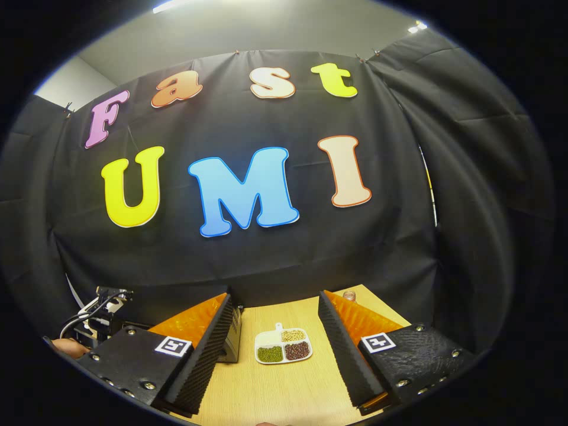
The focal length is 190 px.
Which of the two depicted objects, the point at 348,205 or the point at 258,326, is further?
the point at 348,205

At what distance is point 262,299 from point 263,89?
91.8 centimetres

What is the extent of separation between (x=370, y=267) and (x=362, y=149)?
0.537 metres

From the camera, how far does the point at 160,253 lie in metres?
0.563

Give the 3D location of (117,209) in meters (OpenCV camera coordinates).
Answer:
(-0.617, -0.019, 0.502)

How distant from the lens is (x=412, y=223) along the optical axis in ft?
2.183

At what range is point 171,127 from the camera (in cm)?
53.0

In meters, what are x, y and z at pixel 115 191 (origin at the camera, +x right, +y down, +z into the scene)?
(-0.627, -0.099, 0.496)

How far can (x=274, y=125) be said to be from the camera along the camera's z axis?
1.964ft

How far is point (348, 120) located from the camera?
25.19 inches

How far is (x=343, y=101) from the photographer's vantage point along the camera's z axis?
2.084 feet

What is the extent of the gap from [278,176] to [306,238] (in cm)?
25.5

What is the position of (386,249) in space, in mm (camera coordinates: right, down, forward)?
(427, 169, 689)

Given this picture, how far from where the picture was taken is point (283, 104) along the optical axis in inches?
23.61

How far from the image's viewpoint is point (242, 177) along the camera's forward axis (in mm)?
593

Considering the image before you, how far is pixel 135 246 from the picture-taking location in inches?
21.15

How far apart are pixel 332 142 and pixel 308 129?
0.326 ft

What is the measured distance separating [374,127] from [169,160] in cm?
80.5

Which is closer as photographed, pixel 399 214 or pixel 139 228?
pixel 139 228

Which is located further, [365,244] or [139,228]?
[365,244]

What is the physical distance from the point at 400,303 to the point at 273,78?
1251 mm
